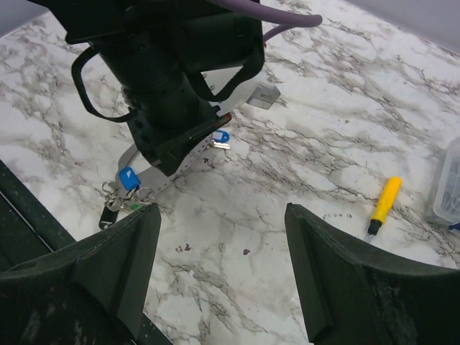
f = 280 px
Q: Should you shift left or right to be lined up with the yellow-handled screwdriver located at (384,205)? It may not be in the frame, in which case answer "can't see it".
A: It's right for the yellow-handled screwdriver located at (384,205).
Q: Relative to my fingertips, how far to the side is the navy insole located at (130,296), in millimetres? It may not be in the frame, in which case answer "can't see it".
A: can't see it
